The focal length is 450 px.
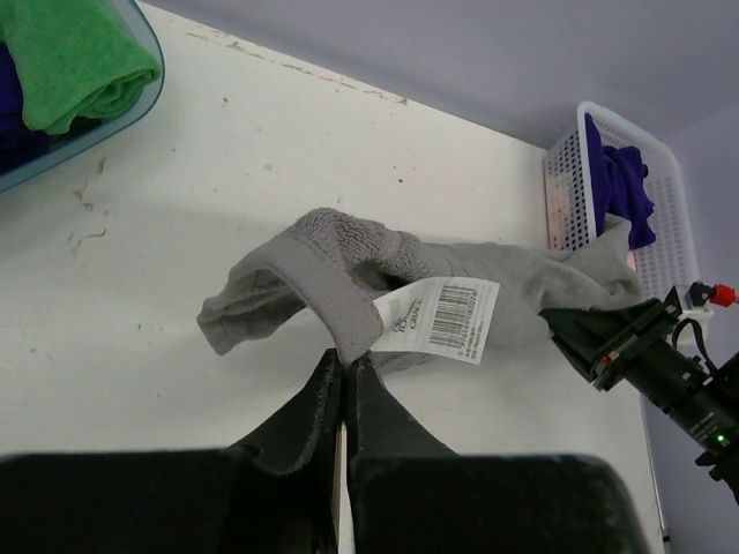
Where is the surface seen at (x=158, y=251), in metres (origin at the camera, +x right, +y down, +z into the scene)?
(-0.206, -0.028, 0.423)

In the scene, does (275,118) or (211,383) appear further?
(275,118)

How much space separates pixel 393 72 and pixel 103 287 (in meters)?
0.447

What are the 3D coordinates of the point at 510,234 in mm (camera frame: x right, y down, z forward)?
(200, -69, 672)

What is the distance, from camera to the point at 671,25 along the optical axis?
55.1cm

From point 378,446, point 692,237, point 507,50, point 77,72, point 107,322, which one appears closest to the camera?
point 378,446

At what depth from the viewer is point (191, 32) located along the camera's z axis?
495 millimetres

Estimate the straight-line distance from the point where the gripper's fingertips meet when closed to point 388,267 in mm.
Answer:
35

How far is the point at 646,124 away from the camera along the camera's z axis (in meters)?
0.752

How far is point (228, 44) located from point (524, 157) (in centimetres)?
47.4

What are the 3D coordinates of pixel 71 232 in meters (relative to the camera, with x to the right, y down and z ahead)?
(-0.269, -0.042, 0.391)

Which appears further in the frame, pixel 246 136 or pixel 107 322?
pixel 246 136

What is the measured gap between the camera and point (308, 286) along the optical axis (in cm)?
13.4

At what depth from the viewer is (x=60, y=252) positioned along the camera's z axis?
38.4 cm

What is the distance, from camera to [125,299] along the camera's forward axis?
40.0 cm

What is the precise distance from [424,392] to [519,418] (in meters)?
0.154

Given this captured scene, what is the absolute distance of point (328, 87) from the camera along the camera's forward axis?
572mm

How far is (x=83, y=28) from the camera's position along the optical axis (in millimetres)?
327

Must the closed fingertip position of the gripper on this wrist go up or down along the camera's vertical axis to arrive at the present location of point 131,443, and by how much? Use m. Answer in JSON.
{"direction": "down", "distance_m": 0.113}

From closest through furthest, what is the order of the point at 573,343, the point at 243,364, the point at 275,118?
the point at 243,364
the point at 573,343
the point at 275,118

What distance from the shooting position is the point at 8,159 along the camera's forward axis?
331 mm

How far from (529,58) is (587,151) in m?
0.154

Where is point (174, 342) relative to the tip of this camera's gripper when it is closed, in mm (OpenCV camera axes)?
(-177, 32, 263)

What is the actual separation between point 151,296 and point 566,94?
0.628m

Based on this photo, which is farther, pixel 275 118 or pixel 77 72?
pixel 275 118

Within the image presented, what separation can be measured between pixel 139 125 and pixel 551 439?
0.625 metres

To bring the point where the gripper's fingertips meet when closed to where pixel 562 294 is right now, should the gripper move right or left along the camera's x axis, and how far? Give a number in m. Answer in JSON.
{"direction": "right", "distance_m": 0.206}
